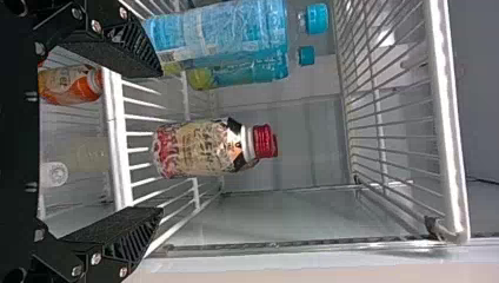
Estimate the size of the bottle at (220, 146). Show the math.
Real size ≈ 13.4 cm
Edges: (153, 153), (275, 141)
Size in pixels = √((275 − 153)² + (153 − 141)²) = 123 px
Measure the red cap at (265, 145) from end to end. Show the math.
Real size ≈ 3.4 cm
Edges: (263, 127), (267, 157)
Size in pixels = √((267 − 263)² + (157 − 127)²) = 30 px
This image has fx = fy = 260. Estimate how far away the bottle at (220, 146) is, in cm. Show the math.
Distance from the camera = focal length × real size ÷ size in pixels = 260 × 13.4 ÷ 123 = 28.3 cm
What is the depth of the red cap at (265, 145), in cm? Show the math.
Distance from the camera = focal length × real size ÷ size in pixels = 260 × 3.4 ÷ 30 = 29.5 cm
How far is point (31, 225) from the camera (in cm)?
8.0
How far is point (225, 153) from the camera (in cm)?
27.1
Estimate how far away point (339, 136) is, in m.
0.55
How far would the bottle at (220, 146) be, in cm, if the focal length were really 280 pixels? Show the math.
Distance from the camera = focal length × real size ÷ size in pixels = 280 × 13.4 ÷ 123 = 30.5 cm
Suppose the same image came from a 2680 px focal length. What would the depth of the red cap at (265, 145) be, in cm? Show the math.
Distance from the camera = focal length × real size ÷ size in pixels = 2680 × 3.4 ÷ 30 = 303.7 cm
